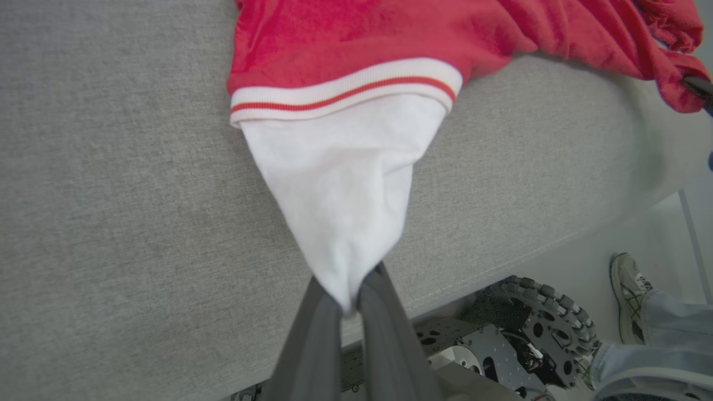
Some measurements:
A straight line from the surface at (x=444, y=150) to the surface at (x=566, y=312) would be 44.3 cm long.
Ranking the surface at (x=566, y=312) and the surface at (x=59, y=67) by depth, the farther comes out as the surface at (x=566, y=312).
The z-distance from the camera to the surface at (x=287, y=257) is 14.3 cm.
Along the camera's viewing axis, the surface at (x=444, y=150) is 18.3 cm out.
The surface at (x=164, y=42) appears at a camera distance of 12.6 cm.
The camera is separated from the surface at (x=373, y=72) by 11.8 cm.
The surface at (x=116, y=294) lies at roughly 11.4 cm from the camera.
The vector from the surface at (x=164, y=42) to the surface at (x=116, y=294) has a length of 11.9 cm.
